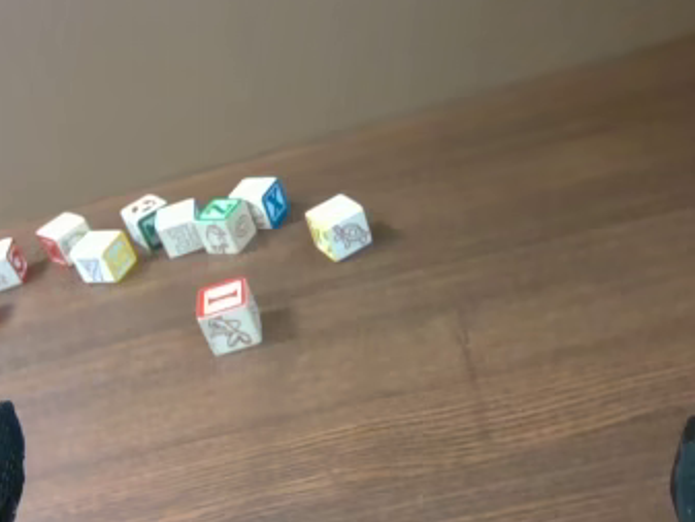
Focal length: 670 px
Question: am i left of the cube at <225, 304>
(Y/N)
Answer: N

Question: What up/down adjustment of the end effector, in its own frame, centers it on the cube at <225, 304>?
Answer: down by 5.7 inches

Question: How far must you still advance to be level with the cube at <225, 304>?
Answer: approx. 10.1 inches

